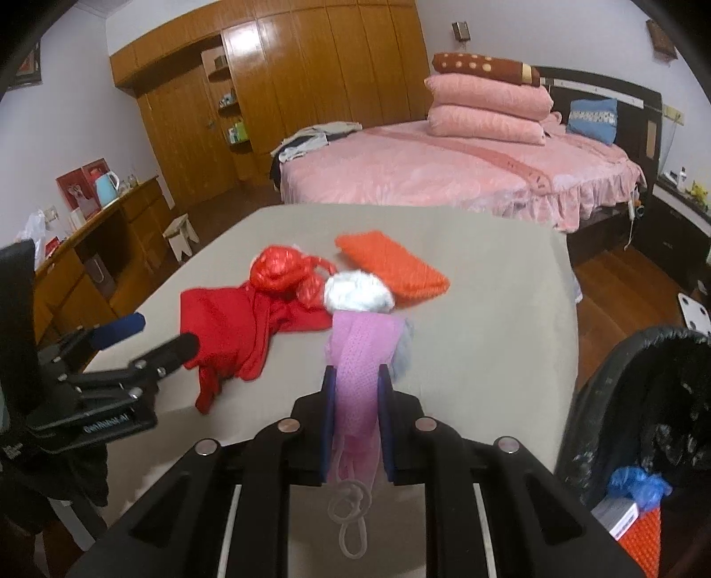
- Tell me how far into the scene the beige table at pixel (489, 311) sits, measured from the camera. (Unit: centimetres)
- 22.5 centimetres
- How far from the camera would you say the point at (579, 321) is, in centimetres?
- 73.3 centimetres
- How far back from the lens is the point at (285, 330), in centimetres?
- 25.0 centimetres
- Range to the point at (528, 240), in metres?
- 0.297 metres
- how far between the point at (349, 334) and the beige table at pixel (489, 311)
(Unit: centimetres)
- 15.8 centimetres
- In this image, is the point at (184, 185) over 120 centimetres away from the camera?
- yes
